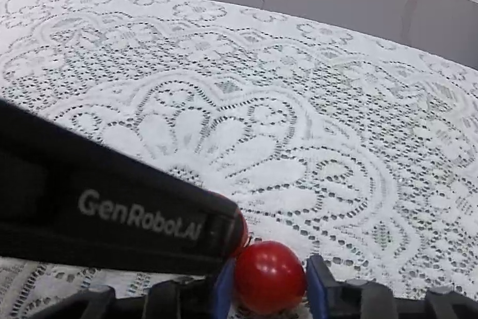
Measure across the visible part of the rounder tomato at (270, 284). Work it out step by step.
True span ≈ 2.8 cm
Endpoints: (258, 242), (278, 311)
Span in the image = √((278 - 258)² + (311 - 242)²) = 72 px
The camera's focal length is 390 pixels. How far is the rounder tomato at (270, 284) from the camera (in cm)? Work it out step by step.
Depth = focal length × true span / span in the image = 390 × 2.8 / 72 = 15.2 cm
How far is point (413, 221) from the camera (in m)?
0.22
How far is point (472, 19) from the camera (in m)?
1.25
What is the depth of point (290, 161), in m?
0.24
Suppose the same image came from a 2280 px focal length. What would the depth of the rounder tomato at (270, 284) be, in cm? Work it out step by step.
Depth = focal length × true span / span in the image = 2280 × 2.8 / 72 = 88.7 cm
